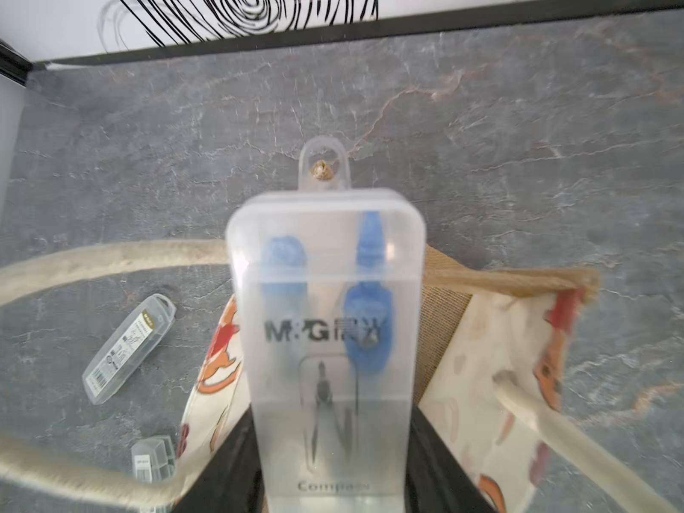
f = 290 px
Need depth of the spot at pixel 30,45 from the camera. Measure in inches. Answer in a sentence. The spot at pixel 30,45 appears at a camera distance of 16.7 in.
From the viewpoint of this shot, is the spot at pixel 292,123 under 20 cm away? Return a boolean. False
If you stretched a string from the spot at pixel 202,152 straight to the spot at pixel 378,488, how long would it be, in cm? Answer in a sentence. The segment joining the spot at pixel 202,152 and the spot at pixel 378,488 has a length of 35.4 cm.
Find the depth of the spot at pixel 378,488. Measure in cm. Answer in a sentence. Measured from the camera, the spot at pixel 378,488 is 8.3 cm away.
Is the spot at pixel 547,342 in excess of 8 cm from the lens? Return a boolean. True
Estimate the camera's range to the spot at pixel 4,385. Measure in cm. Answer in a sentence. The z-distance from the camera to the spot at pixel 4,385 is 36.9 cm.
